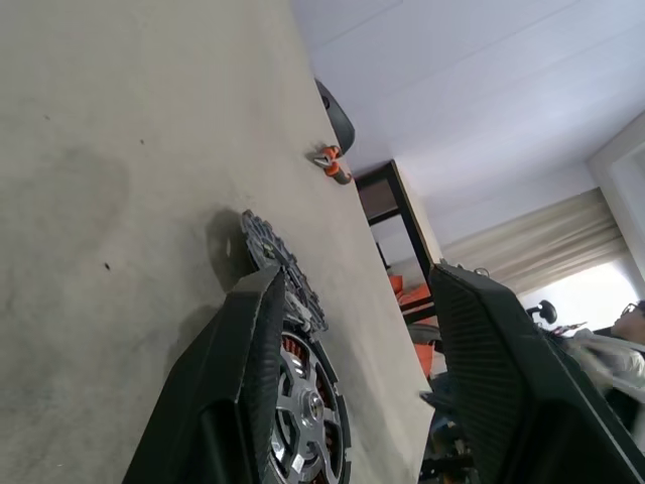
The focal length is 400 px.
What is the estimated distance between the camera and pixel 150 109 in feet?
0.647

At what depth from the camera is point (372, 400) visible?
0.349 metres

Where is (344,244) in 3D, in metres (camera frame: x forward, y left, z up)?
(0.464, -0.024, 0.002)

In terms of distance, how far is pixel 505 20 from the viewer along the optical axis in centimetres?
91.6

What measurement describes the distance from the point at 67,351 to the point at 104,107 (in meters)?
0.107

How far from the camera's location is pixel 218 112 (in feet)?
0.885

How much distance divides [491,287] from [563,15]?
1.198 m

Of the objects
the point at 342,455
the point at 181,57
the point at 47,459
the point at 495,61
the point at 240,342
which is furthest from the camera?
the point at 495,61

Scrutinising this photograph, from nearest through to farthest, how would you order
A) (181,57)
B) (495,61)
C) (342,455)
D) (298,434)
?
(298,434) → (342,455) → (181,57) → (495,61)

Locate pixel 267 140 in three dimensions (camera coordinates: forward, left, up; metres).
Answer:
(0.342, 0.048, 0.092)

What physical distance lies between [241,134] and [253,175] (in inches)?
1.34

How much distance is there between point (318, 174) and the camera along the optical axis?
477mm

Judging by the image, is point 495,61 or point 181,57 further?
point 495,61

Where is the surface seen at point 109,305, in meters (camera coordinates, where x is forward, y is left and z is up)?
(0.134, 0.074, -0.020)

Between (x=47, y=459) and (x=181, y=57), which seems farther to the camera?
(x=181, y=57)

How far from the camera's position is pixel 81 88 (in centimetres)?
15.8

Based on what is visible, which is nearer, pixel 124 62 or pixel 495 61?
pixel 124 62

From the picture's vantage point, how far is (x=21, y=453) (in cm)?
9.6

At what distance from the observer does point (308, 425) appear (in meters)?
0.175

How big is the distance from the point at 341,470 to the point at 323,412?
3.6 centimetres

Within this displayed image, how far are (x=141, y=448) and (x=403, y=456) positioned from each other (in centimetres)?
37.2

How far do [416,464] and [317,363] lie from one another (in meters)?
0.266

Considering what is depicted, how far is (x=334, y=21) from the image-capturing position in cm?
78.5
